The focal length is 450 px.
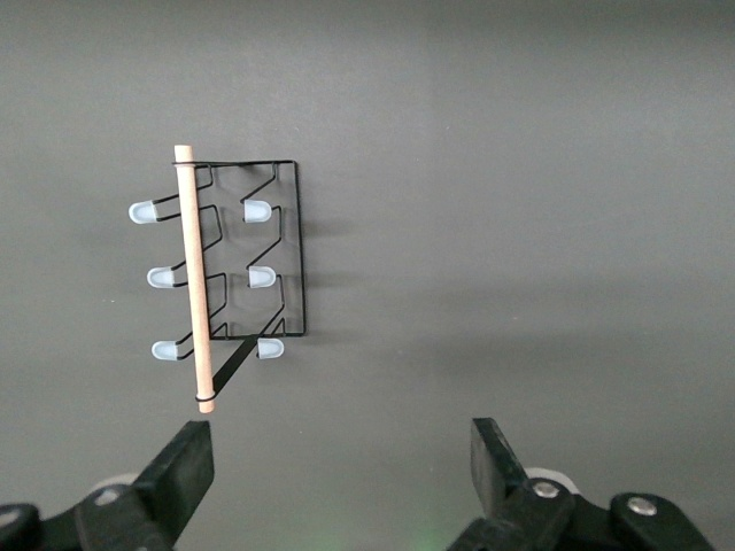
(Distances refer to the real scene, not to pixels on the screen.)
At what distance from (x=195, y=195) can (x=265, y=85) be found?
21.0 cm

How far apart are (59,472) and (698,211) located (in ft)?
3.115

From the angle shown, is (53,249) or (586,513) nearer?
(586,513)

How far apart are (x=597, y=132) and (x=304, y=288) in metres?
0.409

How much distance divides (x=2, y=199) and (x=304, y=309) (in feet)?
1.348

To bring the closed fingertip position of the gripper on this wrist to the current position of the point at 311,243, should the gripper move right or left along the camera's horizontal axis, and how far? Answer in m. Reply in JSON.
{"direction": "left", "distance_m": 0.065}

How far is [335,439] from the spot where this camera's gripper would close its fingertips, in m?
0.495

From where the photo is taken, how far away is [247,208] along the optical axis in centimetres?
41.2

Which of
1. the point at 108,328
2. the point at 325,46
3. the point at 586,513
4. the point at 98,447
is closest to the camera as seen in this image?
the point at 586,513

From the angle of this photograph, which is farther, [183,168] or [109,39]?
[109,39]

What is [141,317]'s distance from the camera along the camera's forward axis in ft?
1.959

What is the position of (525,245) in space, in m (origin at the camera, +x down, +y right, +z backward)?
(-0.045, 0.196, -0.563)

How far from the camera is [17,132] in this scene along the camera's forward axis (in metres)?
0.547

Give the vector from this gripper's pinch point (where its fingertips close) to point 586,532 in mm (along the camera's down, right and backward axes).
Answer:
(-6, 58, 66)

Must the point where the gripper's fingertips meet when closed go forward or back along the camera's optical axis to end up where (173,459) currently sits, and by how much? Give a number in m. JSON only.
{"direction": "back", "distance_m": 0.041}

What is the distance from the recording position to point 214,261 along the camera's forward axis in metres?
0.578

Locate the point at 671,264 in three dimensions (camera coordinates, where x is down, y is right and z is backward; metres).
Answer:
(-0.020, 0.384, -0.564)

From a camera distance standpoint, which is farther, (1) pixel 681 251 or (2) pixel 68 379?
(2) pixel 68 379

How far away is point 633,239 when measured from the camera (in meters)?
0.558

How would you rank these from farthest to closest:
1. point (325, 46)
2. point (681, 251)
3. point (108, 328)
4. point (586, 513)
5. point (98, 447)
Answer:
point (98, 447) → point (108, 328) → point (681, 251) → point (325, 46) → point (586, 513)

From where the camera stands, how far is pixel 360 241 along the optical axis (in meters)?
0.567

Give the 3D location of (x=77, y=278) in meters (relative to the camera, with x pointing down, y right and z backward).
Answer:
(-0.003, -0.390, -0.587)

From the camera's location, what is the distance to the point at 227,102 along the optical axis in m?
0.534

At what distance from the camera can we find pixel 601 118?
0.528m

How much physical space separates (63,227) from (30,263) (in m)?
0.070

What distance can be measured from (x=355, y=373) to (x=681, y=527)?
1.737ft

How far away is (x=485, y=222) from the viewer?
558 mm
